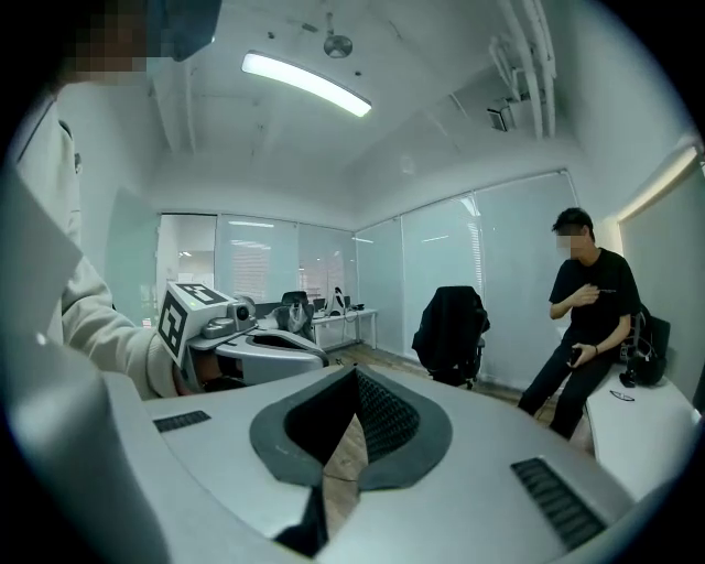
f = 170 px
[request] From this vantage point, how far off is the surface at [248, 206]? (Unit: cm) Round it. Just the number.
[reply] 208
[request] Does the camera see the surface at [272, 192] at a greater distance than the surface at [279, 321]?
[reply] yes
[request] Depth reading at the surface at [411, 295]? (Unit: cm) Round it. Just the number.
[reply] 237
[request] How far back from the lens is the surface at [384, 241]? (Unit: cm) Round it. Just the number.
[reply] 269
